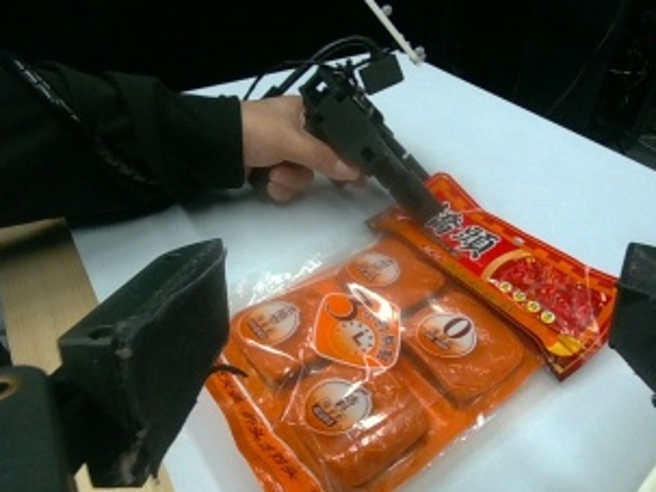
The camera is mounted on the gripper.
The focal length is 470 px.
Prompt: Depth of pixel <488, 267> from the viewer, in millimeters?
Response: 328 mm from the camera.

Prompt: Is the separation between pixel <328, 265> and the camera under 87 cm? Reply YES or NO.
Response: YES.

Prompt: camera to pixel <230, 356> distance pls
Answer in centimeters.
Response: Approximately 26.9 cm.

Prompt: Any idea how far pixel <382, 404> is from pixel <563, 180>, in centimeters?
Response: Best guess: 31.5 cm.

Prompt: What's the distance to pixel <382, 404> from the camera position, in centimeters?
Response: Around 23.8 cm.

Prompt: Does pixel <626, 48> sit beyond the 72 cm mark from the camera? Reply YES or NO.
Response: YES.

